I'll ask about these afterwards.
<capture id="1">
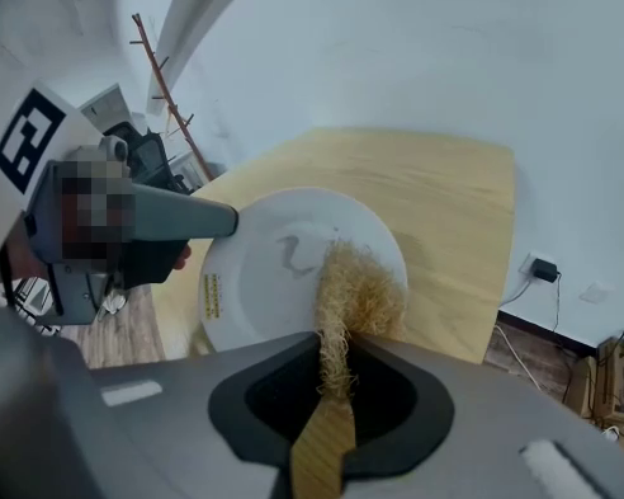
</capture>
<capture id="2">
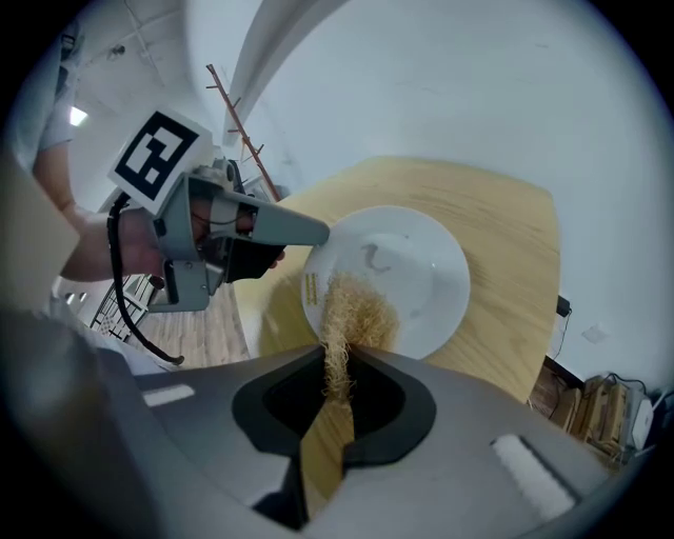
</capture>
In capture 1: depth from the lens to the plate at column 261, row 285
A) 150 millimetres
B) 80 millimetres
A
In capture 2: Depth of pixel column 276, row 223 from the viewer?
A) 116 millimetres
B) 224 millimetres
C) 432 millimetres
A
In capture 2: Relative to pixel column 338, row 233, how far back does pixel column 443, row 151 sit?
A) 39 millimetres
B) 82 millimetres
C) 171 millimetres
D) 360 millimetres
C
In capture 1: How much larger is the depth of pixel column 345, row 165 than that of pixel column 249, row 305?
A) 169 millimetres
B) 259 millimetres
A
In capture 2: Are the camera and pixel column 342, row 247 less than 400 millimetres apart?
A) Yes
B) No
A
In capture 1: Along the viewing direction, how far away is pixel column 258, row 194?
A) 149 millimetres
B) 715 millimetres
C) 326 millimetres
C
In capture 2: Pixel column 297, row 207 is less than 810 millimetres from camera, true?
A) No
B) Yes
B
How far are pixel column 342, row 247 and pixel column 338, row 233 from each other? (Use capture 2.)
16 millimetres
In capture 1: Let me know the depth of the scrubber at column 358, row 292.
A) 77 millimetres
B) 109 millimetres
B
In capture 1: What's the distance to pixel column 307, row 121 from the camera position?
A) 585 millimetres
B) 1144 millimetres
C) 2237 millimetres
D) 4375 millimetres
A
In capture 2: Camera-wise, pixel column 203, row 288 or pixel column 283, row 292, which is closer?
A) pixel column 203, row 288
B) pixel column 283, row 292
A
